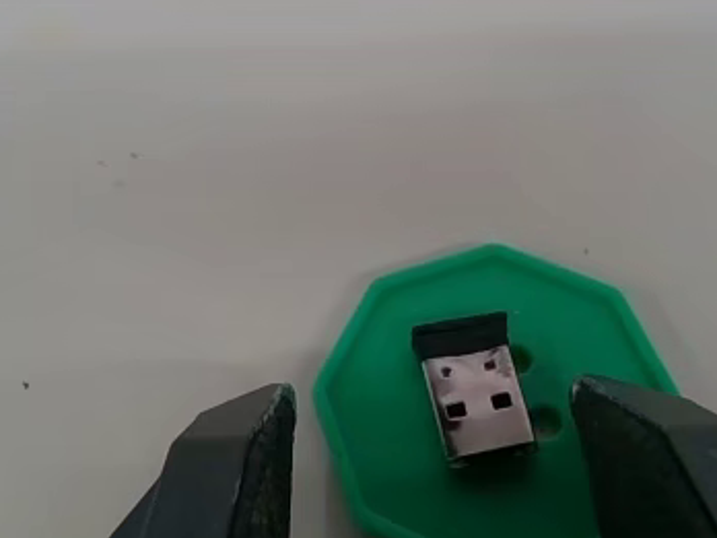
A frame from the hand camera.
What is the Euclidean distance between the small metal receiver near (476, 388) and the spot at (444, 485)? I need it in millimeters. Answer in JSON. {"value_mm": 14}
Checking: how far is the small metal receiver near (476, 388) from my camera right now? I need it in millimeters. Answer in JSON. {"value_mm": 111}
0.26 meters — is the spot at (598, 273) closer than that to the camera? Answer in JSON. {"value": true}
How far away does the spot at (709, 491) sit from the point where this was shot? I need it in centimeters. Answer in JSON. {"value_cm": 6.6}
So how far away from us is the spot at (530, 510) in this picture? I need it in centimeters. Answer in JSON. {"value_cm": 10.4}
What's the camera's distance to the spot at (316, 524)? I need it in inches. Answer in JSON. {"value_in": 4.2}
